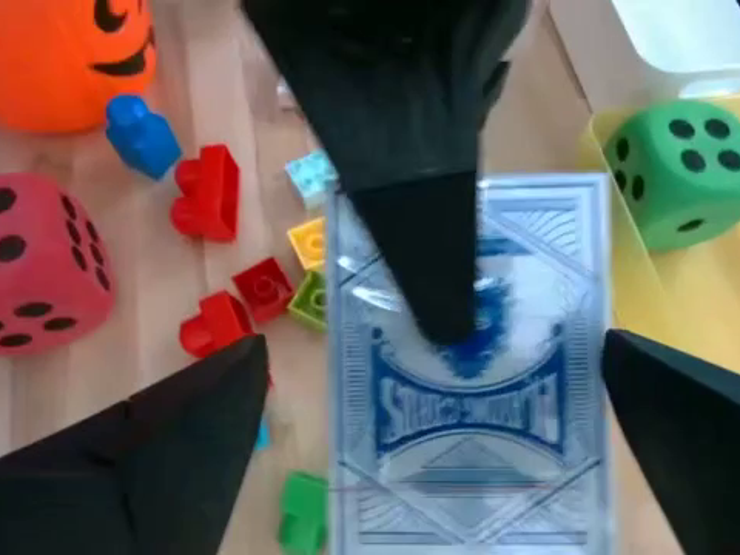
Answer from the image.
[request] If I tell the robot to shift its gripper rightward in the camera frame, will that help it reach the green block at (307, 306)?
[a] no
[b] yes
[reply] [a]
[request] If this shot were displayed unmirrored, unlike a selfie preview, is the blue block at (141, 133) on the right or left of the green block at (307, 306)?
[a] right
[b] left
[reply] [b]
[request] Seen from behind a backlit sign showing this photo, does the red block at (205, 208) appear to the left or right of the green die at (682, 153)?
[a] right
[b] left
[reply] [a]
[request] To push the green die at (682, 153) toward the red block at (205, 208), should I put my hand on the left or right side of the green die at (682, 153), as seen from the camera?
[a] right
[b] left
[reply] [a]
